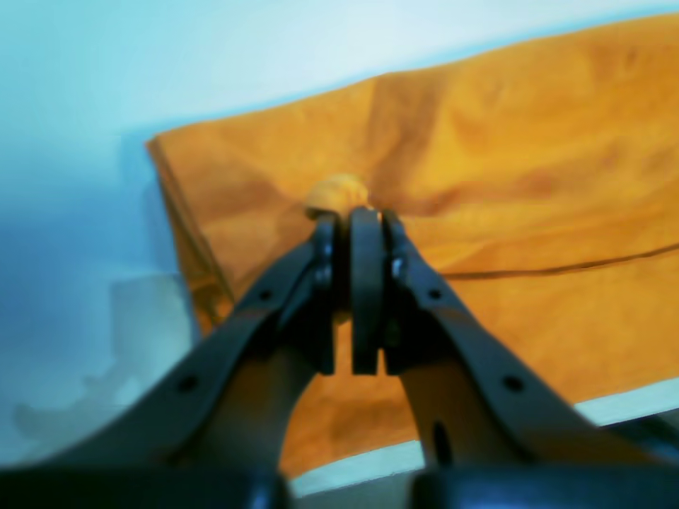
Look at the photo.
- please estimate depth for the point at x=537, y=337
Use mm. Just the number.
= 186
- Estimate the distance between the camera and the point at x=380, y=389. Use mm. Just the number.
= 189
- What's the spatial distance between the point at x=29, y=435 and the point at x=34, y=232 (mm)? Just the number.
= 98
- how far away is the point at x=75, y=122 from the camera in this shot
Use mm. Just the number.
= 156
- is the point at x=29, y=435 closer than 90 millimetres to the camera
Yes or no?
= No
